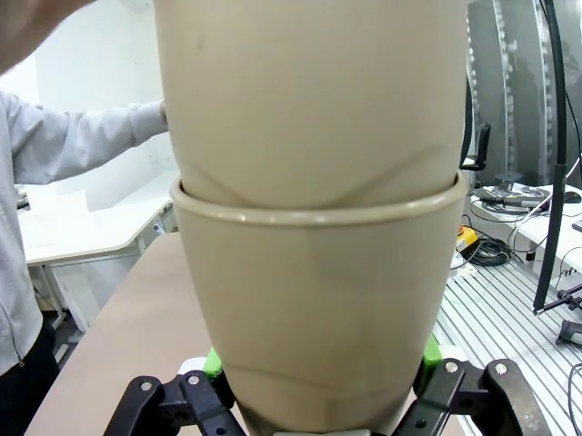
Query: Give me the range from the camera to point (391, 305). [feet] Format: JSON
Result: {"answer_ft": 0.2}
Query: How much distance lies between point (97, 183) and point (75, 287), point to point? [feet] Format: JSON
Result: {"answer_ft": 2.5}
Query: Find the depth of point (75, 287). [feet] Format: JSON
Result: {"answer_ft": 5.9}
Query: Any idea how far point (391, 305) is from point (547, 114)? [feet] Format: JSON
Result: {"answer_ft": 12.5}
